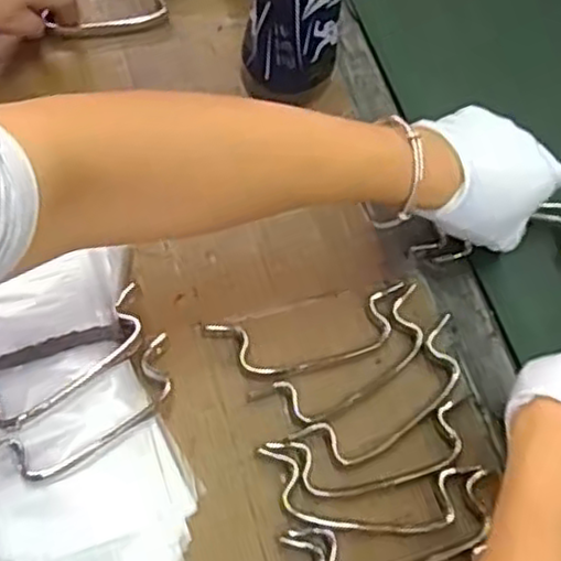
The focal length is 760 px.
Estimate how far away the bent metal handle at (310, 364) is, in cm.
48.7
